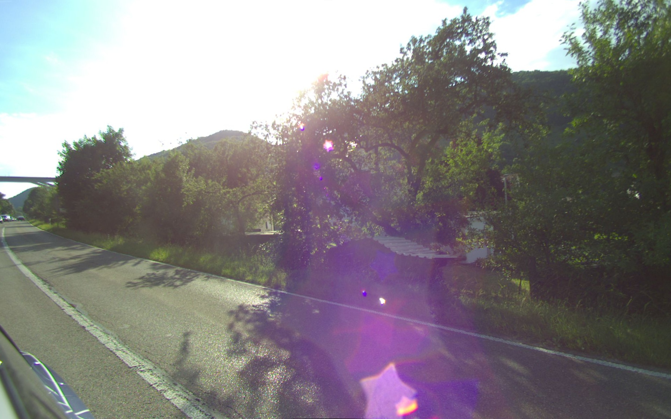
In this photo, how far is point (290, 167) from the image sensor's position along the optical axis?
906 centimetres

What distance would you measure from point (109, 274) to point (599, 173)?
33.2 feet

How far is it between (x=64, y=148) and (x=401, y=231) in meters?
29.2

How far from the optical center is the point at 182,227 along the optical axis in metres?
16.4

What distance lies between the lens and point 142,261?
10.9 meters

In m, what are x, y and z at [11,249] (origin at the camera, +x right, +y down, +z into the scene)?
(-14.56, 1.83, 15.92)

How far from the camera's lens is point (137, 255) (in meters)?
12.5

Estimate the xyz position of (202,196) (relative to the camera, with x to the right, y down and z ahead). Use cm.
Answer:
(-458, -43, 1250)

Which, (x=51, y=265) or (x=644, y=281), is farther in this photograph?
(x=51, y=265)

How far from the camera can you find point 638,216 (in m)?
4.86

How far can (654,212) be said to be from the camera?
16.4ft

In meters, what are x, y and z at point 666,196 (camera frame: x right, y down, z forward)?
(4.84, -0.17, 5.01)

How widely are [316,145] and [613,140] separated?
5.85 m

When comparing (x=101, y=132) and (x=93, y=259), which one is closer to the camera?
(x=93, y=259)

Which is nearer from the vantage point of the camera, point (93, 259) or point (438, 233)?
point (438, 233)

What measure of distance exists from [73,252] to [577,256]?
1681 cm

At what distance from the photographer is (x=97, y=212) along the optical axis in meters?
23.7

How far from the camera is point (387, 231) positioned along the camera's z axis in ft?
41.5

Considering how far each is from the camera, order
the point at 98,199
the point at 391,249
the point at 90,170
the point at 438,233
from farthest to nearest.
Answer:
the point at 90,170 → the point at 98,199 → the point at 438,233 → the point at 391,249

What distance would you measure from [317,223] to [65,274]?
6.49m

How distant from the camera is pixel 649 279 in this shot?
17.3 ft

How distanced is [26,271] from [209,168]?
579 inches

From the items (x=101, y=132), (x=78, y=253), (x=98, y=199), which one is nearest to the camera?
(x=78, y=253)
